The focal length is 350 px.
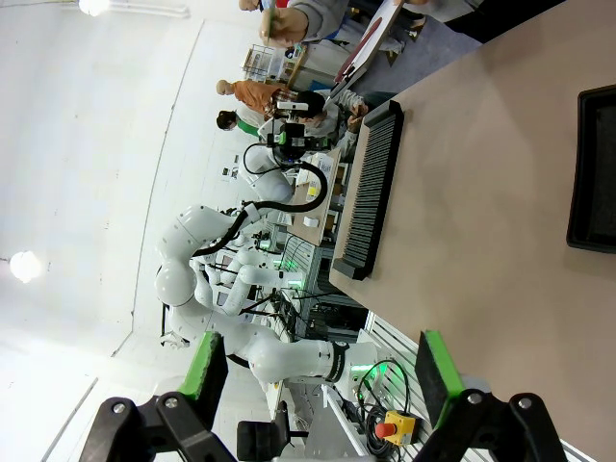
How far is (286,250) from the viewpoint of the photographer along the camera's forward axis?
285.0 centimetres

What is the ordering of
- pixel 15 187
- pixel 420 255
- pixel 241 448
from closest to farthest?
1. pixel 420 255
2. pixel 241 448
3. pixel 15 187

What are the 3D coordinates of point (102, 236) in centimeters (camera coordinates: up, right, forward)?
(4.7, -312.9, 460.9)

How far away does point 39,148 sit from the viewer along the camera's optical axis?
411.5cm

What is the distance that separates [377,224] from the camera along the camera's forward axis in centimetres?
86.7

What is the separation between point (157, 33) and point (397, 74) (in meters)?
3.886

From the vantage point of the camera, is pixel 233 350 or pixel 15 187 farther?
pixel 15 187

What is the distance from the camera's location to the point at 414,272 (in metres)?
0.682

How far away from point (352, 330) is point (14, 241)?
532.1cm

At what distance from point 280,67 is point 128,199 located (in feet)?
10.134

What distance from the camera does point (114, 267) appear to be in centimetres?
471.4

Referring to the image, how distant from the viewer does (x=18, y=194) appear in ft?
13.347

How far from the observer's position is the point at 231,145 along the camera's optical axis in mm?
5001

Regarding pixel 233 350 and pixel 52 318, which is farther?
pixel 52 318

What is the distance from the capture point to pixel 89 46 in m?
4.141

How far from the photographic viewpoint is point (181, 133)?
15.720 ft

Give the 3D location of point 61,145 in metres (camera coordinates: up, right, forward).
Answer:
(1.436, -3.813, 4.231)

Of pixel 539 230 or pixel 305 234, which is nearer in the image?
pixel 539 230

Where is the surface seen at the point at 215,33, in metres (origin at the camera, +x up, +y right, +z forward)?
(3.299, -1.512, 4.737)

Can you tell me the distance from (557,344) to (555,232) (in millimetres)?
139

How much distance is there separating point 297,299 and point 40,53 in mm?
5841

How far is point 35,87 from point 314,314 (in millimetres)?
5564

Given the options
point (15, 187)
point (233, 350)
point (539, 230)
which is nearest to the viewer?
point (539, 230)
